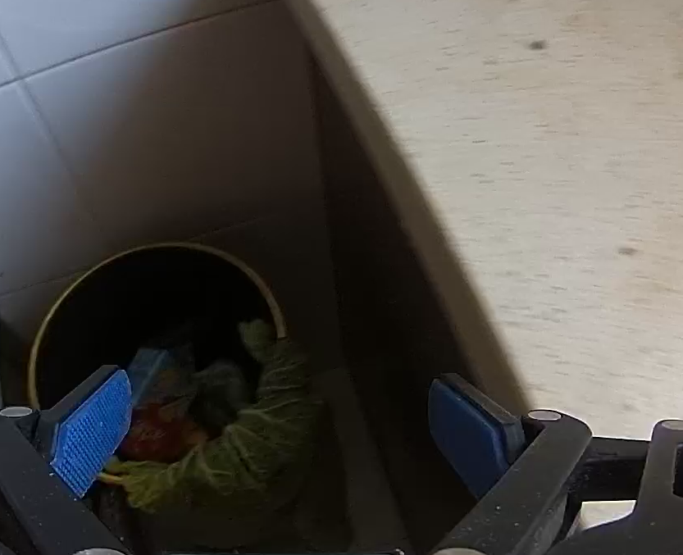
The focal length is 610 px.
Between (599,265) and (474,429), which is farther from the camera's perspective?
(599,265)

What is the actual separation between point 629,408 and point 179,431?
1.554 feet

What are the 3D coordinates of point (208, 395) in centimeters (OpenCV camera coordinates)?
(-12.9, 11.7, 58.5)

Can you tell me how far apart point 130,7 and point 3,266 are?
30.1 cm

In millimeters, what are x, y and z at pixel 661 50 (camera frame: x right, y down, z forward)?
(157, -106, 253)

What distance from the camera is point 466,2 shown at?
0.913ft

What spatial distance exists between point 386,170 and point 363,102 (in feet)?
0.104

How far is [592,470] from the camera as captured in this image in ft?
0.284

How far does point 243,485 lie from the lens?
0.425m

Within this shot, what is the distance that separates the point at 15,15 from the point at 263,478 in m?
0.376

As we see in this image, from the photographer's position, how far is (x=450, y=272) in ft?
0.673

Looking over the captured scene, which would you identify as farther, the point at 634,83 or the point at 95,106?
the point at 95,106

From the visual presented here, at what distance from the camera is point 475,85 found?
243 millimetres

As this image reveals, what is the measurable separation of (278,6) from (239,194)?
0.652 feet

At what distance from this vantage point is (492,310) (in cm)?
18.7

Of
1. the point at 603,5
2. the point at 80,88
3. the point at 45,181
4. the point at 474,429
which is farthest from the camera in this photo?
the point at 45,181

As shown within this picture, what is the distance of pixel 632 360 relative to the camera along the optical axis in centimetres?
17.4

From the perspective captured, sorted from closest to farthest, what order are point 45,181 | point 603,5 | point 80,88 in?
point 603,5
point 80,88
point 45,181

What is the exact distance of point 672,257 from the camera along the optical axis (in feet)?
0.628

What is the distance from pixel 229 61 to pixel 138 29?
78mm

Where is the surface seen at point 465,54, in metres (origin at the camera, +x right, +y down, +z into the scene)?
(0.056, -0.097, 0.255)

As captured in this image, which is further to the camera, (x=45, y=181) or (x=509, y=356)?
(x=45, y=181)

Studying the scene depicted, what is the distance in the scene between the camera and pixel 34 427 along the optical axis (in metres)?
0.089
